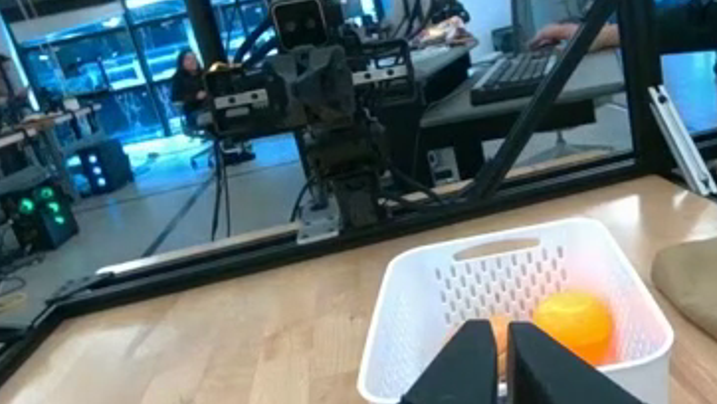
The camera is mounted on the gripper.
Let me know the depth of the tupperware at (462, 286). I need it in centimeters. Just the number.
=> 45.9
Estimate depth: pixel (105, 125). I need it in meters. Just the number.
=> 4.970
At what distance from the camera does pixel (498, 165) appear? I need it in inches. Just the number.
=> 30.5
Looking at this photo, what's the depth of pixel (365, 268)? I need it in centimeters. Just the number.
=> 69.8
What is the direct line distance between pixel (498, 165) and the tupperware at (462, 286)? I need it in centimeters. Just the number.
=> 34.7
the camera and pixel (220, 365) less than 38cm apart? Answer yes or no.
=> no
